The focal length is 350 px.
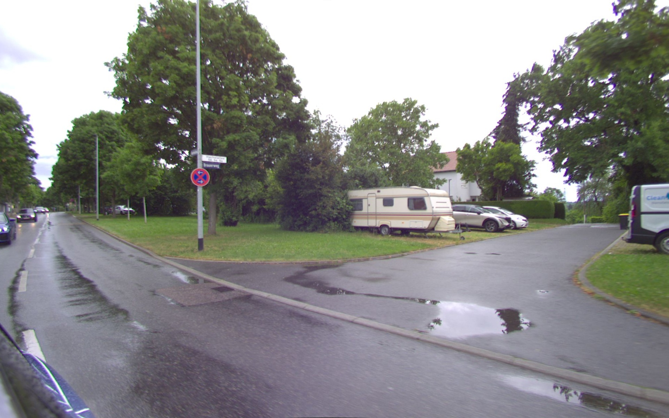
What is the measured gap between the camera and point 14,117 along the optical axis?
112ft

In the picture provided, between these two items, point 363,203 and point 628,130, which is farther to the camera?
point 628,130

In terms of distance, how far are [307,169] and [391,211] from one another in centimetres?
541

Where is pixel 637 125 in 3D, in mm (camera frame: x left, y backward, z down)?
(-23523, -26504, -6136)

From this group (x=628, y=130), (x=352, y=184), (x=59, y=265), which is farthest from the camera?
(x=628, y=130)

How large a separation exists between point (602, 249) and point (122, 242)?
18.8 meters

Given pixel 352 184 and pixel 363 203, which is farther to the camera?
pixel 352 184

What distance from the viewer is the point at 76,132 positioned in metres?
37.6

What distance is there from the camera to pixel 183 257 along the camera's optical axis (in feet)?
35.5

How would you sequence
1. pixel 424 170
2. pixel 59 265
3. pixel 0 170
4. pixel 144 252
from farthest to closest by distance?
pixel 0 170
pixel 424 170
pixel 144 252
pixel 59 265

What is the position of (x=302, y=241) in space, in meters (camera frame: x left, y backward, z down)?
(1.07, -13.76, 1.31)

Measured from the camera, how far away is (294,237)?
50.9 feet

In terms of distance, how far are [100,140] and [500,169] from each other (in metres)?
41.3

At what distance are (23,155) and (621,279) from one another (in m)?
48.2

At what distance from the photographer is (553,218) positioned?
114ft

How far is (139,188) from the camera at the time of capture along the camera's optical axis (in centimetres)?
3341

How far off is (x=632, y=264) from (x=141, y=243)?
16.4 metres

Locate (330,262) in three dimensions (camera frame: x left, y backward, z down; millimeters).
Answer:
(-36, -9970, 1512)

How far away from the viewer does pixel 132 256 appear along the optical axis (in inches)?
463

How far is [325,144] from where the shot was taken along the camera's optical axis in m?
18.3

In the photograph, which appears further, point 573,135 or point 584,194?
point 584,194

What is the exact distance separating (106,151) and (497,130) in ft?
143

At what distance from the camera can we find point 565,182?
33.9 metres
